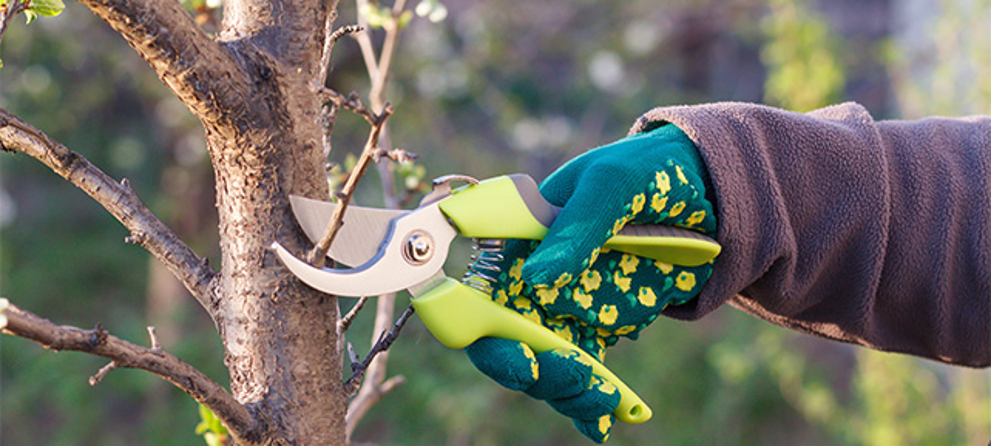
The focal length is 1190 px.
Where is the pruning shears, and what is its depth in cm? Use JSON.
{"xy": [466, 298], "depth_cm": 56.7}
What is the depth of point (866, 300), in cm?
66.2
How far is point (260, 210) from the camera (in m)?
0.538
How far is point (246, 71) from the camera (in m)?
0.532
